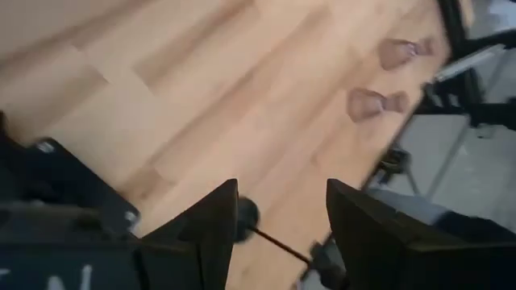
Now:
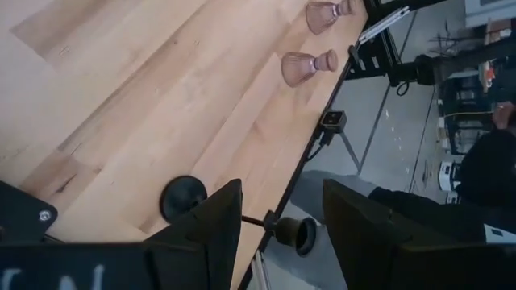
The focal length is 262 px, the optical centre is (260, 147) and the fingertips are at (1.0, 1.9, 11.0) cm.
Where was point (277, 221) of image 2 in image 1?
[328, 265]
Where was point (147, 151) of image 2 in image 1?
[214, 172]
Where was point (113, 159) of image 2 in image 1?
[186, 176]
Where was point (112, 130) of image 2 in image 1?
[188, 150]
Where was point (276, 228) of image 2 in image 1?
[323, 270]
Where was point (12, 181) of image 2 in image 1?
[113, 185]
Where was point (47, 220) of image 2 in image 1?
[133, 220]
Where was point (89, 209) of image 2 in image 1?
[164, 216]
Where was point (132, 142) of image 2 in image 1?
[203, 162]
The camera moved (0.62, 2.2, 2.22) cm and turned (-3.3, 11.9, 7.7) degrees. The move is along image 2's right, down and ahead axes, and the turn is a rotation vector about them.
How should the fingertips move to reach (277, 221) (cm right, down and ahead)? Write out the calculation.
In image 1: (328, 265)
Lens distortion: small, but there's too little parallax to triangulate reliably
Estimated depth: about 23.3 cm
Right of the camera = (x - centre x) * depth / focal length = (277 - 260) * 23.3 / 262 = 1.5 cm
Down from the camera = (y - centre y) * depth / focal length = (221 - 147) * 23.3 / 262 = 6.6 cm
From the fingertips = (right, down, depth) - fingertips = (1.5, 6.6, 23.3) - (1.0, 1.9, 11.0) = (0.5, 4.7, 12.3) cm
Between the fingers? no
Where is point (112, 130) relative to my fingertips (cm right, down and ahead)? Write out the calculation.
In image 1: (188, 150)
Lens distortion: small
Corrected for the turn = (188, 150) rotated by (3.3, -11.9, -7.7) degrees = (125, 149)
Shift in y = 149 - 130 = 19 px
Pixels from centre = 149 - 147 = 2 px
Depth = (focal length * move down - pixels from centre * move ahead) / shift = (262 * 2.2 - 2 * 2.22) / 19 = (576.4 - 4.44) / 19 = 571.96 / 19 = 30.1 cm
Right of the camera = (x - centre x) * depth / focal length = (112 - 260) * 30.1 / 262 = -17.0 cm
Down from the camera = (y - centre y) * depth / focal length = (130 - 147) * 30.1 / 262 = -2.0 cm
From the fingertips = (right, down, depth) - fingertips = (-17.0, -2.0, 30.1) - (1.0, 1.9, 11.0) = (-18.0, -3.9, 19.1) cm
Between the fingers? no
